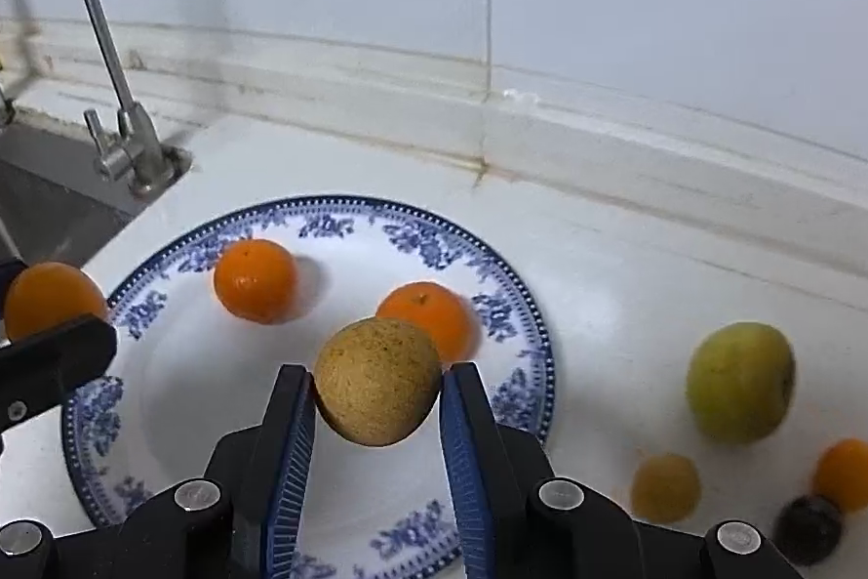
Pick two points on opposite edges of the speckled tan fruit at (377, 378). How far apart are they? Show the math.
Actual span ≈ 2.6 cm
Edge pixels: (377, 318), (377, 445)
Span in the image = 445 - 318 = 127 px
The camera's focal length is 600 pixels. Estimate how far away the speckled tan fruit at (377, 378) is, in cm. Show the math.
Depth = focal length × actual span / span in the image = 600 × 2.6 / 127 = 12.3 cm
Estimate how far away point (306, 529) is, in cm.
20.1
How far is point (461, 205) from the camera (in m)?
0.340
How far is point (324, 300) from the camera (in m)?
0.291
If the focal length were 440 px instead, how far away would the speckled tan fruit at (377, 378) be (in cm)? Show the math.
Depth = focal length × actual span / span in the image = 440 × 2.6 / 127 = 9.0 cm
